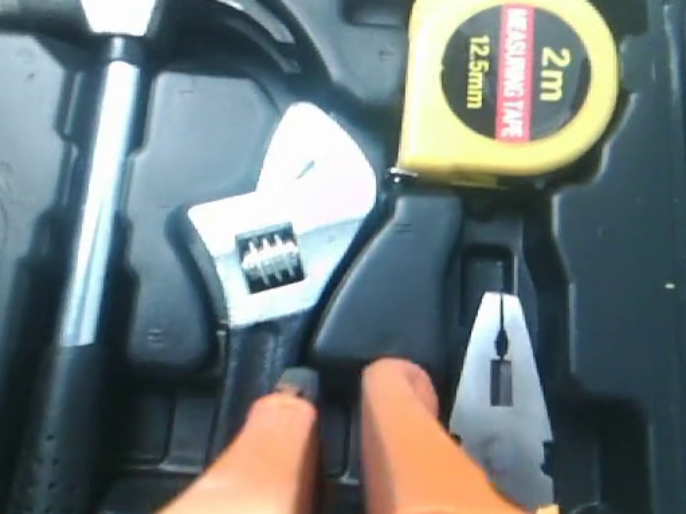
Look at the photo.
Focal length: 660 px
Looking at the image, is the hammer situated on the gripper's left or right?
Left.
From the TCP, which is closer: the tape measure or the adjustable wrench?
The adjustable wrench.
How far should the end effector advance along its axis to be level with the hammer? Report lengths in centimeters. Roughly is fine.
Approx. 6 cm.
